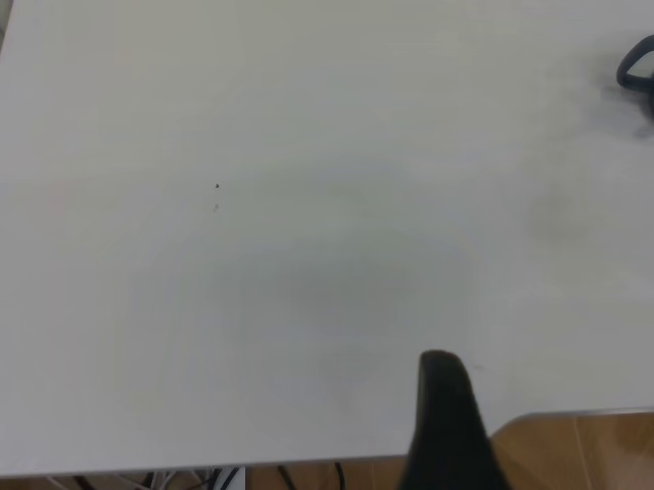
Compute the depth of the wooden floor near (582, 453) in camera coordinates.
1255 mm
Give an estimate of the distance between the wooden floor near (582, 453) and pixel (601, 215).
873 mm
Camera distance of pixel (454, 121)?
590 mm
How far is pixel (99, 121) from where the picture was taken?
596 mm
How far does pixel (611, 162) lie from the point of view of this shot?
567 mm
